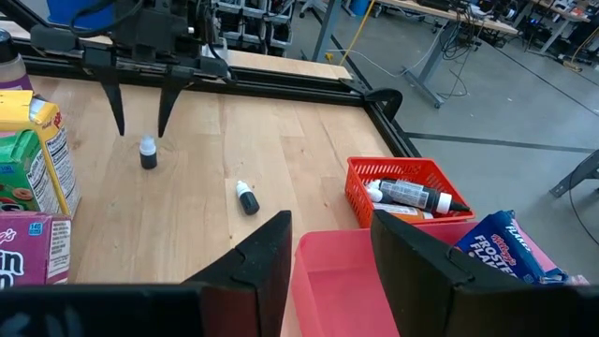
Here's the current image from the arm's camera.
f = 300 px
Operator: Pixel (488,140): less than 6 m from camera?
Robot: yes
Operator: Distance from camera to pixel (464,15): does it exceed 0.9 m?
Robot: yes
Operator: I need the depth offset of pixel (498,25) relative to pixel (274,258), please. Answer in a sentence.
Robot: The depth of pixel (498,25) exceeds that of pixel (274,258) by 2.27 m.
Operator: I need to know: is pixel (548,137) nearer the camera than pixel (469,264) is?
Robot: no
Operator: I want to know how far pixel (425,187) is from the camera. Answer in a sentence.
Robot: The camera sees pixel (425,187) at a depth of 0.42 m.
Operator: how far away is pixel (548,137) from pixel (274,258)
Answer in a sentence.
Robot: The distance from pixel (274,258) to pixel (548,137) is 3.77 m.
